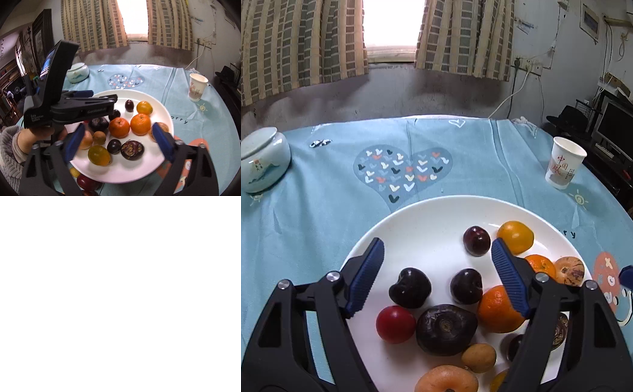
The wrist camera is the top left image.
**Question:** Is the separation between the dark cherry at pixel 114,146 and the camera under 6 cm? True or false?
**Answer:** False

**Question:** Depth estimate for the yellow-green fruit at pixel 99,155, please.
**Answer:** About 13.2 cm

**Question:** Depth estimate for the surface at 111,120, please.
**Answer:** About 21.4 cm

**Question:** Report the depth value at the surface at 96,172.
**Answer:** About 12.5 cm

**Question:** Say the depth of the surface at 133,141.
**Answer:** About 15.9 cm

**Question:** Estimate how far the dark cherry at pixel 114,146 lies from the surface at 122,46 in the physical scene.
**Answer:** About 94.0 cm

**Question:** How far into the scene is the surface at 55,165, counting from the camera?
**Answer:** About 4.1 cm

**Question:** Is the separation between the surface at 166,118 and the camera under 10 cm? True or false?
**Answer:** False

